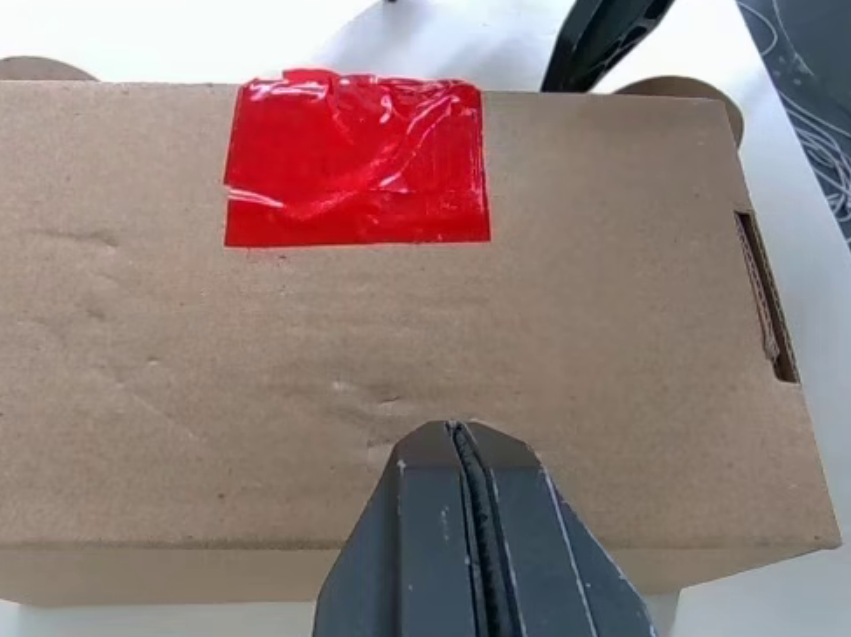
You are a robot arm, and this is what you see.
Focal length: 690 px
Not the length, the width: how wide is the tape, in inches? Roughly is fine. Spell it out.
Two inches.
The tape — depth, in inches? Roughly is fine. Spell it out.
Five inches.
